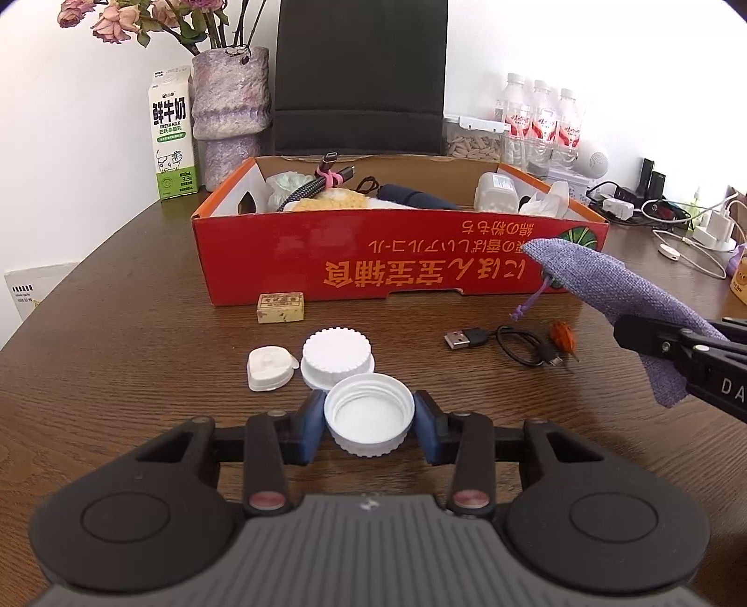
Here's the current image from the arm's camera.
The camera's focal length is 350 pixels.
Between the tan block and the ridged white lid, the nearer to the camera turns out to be the ridged white lid.
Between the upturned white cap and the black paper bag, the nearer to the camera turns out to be the upturned white cap.
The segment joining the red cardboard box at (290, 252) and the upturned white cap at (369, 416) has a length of 4.9 in.
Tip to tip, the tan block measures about 1.3 in.
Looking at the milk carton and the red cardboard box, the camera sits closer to the red cardboard box.
